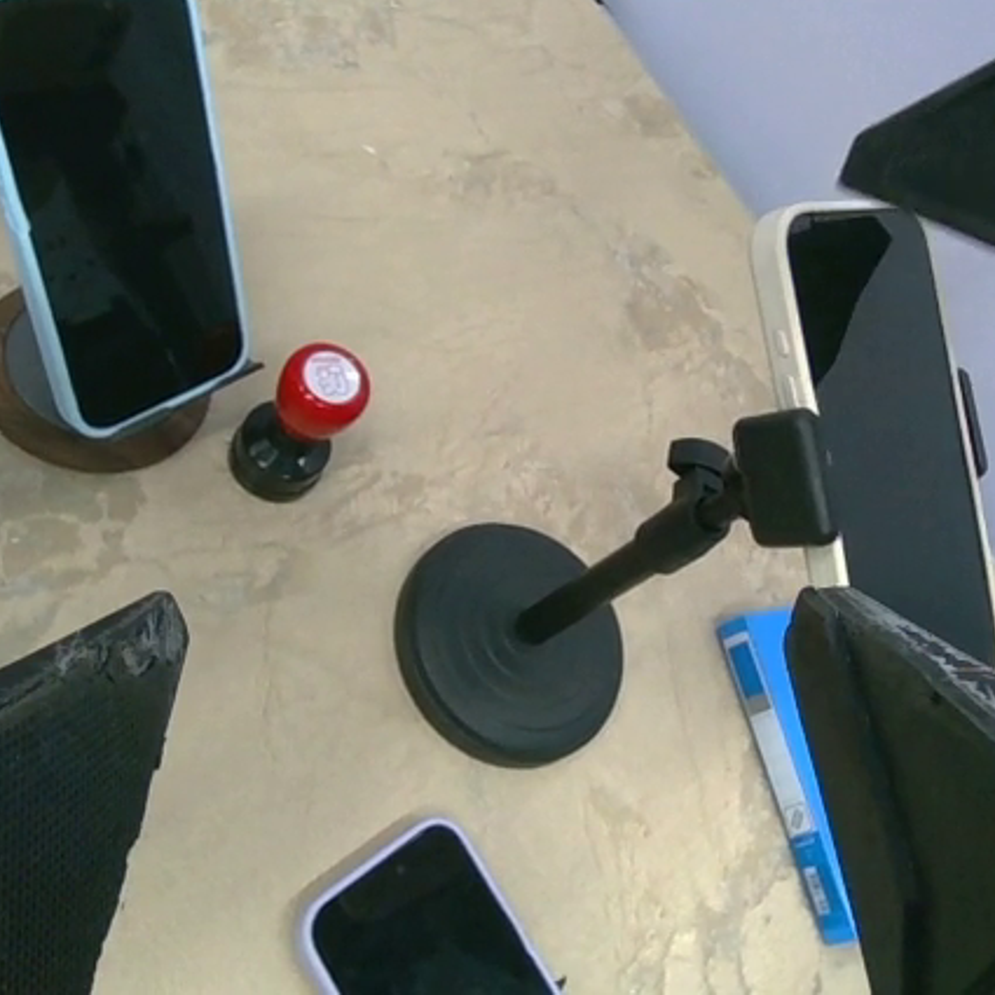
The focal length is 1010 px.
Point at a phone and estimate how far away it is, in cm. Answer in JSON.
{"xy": [78, 47], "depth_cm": 29.8}
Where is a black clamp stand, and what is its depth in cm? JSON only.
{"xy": [504, 626], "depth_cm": 45.1}
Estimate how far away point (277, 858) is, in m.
0.37
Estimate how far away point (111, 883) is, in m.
0.12
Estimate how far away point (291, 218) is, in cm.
51.8
